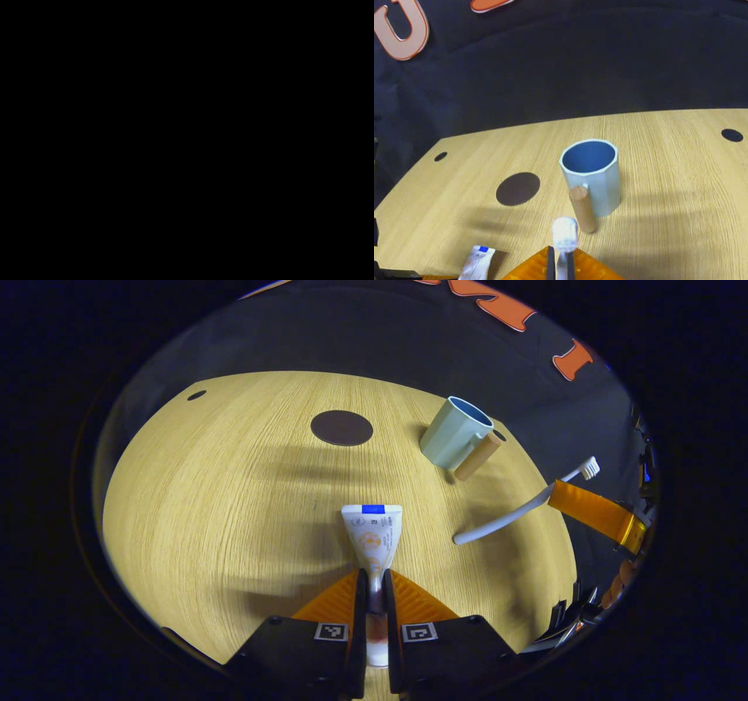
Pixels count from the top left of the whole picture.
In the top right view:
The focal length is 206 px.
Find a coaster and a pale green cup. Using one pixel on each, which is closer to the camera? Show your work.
Coaster: at (517, 189), depth ≈ 39.2 cm
Pale green cup: at (592, 178), depth ≈ 23.1 cm
Comparison: 23.1 < 39.2
Closer: pale green cup
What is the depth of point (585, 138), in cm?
47.1
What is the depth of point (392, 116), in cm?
56.6
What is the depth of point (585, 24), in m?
0.34
